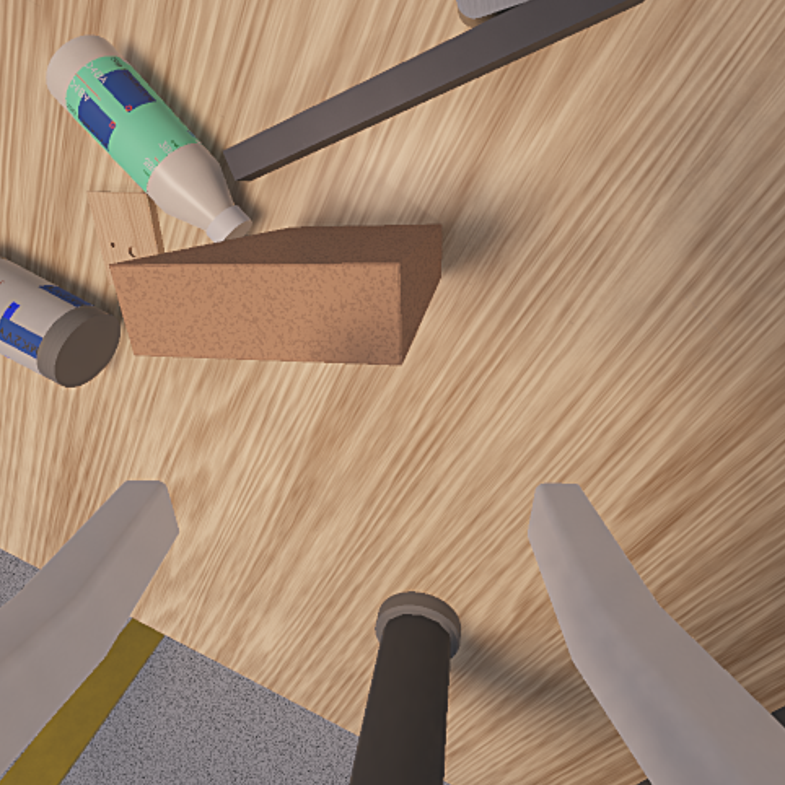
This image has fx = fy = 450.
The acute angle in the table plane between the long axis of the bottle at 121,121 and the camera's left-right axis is 47 deg.
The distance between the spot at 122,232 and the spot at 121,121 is 0.096 meters.
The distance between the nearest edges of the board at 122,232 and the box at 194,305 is 0.109 meters.
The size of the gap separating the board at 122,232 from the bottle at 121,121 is 0.016 meters.
